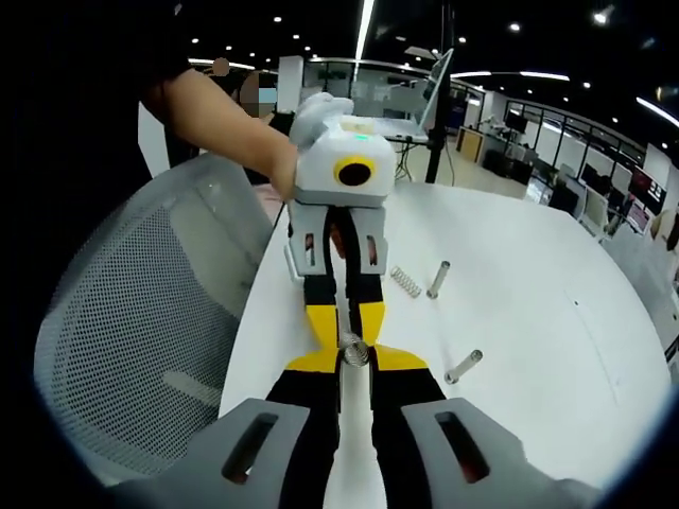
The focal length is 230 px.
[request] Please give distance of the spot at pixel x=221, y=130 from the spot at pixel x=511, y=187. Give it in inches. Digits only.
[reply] 181.7
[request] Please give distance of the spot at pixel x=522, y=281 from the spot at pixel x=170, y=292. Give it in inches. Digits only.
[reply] 20.5
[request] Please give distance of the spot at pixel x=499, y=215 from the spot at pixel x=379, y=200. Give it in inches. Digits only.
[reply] 20.7
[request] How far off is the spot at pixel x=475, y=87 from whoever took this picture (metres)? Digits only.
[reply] 3.990
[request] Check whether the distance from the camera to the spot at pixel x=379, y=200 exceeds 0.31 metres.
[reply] Nope
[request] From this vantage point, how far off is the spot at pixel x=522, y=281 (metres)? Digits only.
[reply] 0.318
